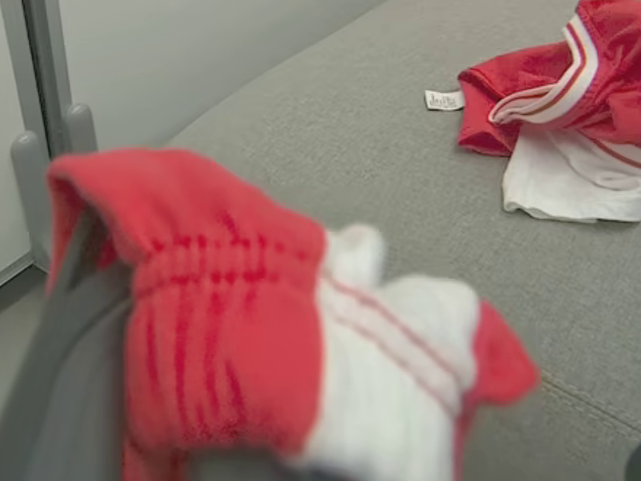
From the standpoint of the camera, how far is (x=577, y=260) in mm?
458

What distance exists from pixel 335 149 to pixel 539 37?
247 millimetres

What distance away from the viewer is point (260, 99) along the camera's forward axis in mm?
615

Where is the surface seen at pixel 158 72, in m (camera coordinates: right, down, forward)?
(-0.207, -0.218, 0.894)

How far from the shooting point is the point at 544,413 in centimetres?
42.1

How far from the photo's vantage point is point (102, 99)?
0.83m

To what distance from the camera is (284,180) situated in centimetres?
52.3

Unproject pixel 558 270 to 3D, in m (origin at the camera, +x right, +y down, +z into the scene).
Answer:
(0.135, 0.015, 0.454)

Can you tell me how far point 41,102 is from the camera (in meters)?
0.77

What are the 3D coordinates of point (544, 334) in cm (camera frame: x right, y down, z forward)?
(11.9, 4.9, 43.1)

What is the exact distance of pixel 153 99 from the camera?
91.2 cm

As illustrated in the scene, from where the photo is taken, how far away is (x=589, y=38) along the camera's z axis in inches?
20.10

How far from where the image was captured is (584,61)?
19.56 inches
